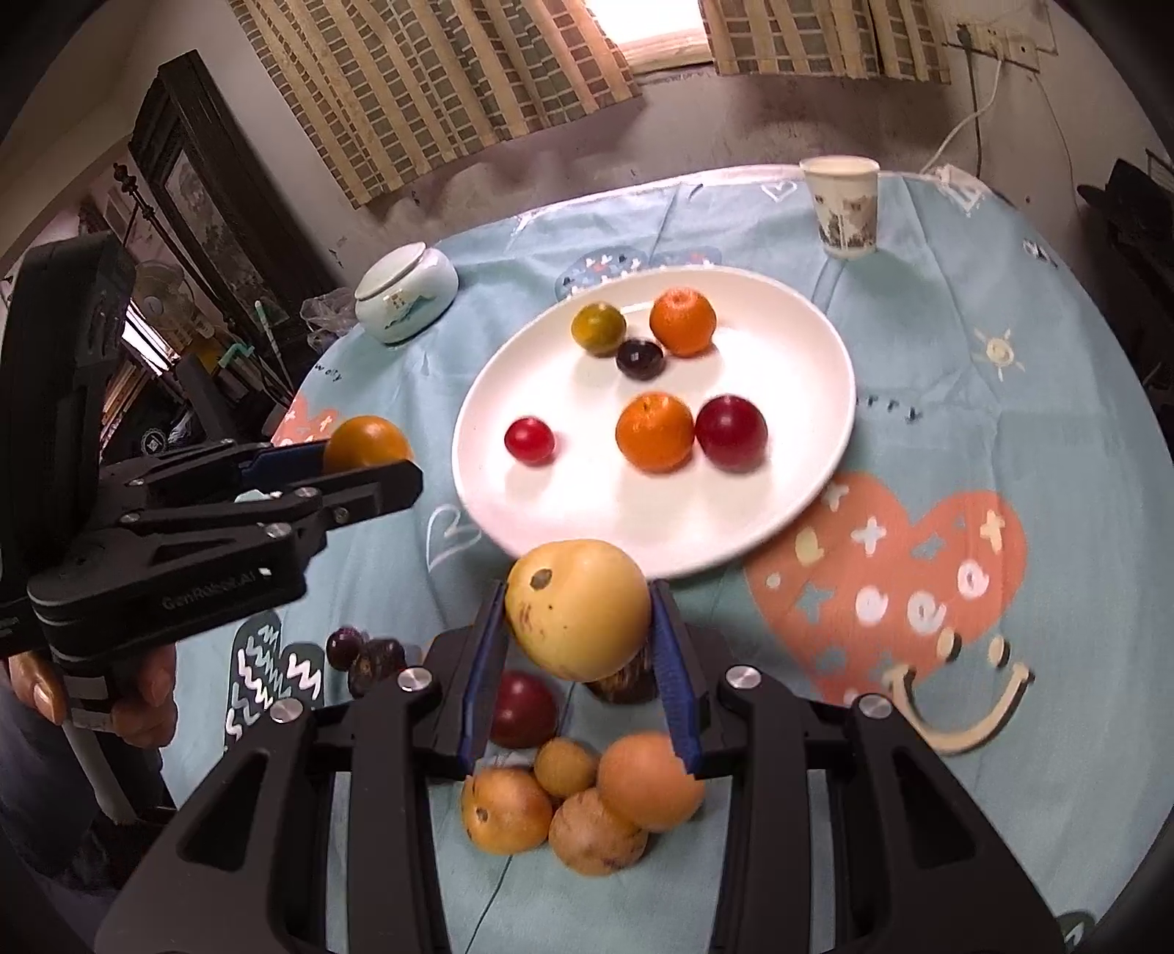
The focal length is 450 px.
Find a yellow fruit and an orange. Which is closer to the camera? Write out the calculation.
Yellow fruit: pixel (577, 597), depth ≈ 9.8 cm
Orange: pixel (654, 428), depth ≈ 23.3 cm
Depths: 9.8 < 23.3
Closer to the camera: yellow fruit
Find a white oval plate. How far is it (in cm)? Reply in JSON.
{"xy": [776, 352], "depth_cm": 26.6}
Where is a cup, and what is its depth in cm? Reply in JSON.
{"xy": [841, 183], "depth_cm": 25.4}
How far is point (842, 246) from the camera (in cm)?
30.1
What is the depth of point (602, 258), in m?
0.436
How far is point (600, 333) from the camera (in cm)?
31.0
